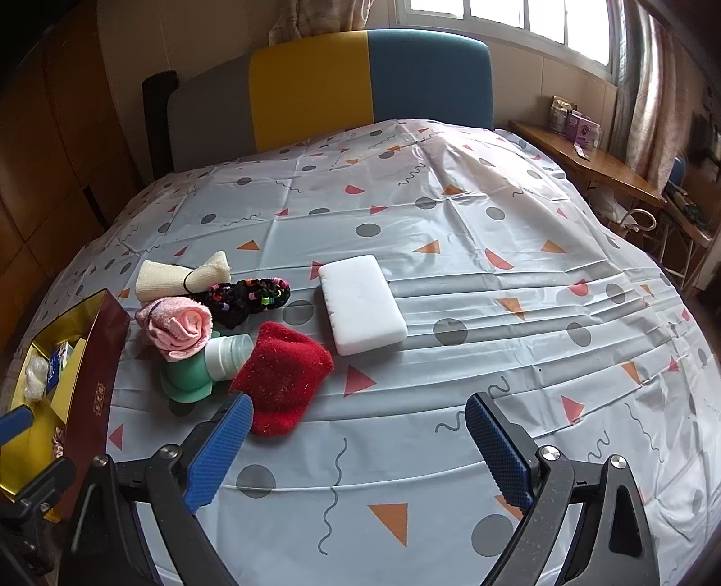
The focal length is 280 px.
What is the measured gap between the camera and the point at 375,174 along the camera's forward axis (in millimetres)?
429

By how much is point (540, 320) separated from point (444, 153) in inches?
12.91

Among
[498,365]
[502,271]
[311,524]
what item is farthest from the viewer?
[502,271]

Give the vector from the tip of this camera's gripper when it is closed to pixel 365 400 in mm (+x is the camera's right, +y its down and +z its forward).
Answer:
(4, 28, 69)

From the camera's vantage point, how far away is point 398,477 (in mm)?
160

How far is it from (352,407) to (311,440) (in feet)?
0.128

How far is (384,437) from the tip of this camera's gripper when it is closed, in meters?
0.073

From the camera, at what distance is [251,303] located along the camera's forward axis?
0.240 meters

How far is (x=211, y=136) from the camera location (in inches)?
27.46

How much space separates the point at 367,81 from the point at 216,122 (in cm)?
50.4

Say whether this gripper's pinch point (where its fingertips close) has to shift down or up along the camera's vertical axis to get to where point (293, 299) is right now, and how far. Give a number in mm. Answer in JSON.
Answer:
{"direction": "up", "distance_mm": 51}

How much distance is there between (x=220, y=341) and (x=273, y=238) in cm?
18.4

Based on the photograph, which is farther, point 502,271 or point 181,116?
point 181,116

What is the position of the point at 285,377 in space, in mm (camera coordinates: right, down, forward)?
(-50, 43, 181)

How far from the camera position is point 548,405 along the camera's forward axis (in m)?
0.176

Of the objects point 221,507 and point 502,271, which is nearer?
point 221,507

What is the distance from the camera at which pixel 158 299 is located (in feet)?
0.724

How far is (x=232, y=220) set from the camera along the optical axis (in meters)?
0.401

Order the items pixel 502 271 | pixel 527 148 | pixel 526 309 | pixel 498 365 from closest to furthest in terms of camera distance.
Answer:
1. pixel 498 365
2. pixel 526 309
3. pixel 502 271
4. pixel 527 148

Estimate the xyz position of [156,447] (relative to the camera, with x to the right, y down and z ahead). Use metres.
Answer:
(-0.172, 0.114, 0.169)

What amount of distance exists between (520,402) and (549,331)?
0.084 meters

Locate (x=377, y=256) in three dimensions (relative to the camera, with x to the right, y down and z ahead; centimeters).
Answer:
(2.1, -6.3, 29.7)

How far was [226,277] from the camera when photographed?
247 mm

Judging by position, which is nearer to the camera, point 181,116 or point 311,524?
point 311,524

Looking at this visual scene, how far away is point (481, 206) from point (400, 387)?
28.1 cm

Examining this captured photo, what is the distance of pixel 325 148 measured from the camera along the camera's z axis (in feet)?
1.938

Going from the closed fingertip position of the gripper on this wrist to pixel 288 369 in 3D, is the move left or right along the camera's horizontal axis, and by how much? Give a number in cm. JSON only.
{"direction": "left", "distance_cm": 4.8}
